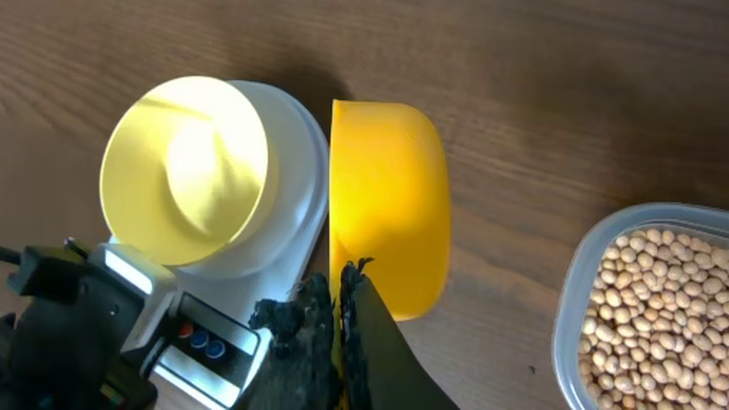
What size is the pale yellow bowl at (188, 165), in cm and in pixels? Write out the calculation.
True size ≈ 11.3 cm
Opposite edges: (145, 94), (221, 247)
Apparent size = sqrt((221 - 145)^2 + (247 - 94)^2) = 171 px
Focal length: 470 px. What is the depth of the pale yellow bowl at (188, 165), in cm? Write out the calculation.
Depth = focal length * true size / apparent size = 470 * 11.3 / 171 = 31.1 cm
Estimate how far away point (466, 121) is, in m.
0.326
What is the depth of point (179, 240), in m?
0.309
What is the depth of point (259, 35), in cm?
39.5
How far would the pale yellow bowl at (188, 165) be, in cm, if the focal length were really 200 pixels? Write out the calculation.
Depth = focal length * true size / apparent size = 200 * 11.3 / 171 = 13.2 cm
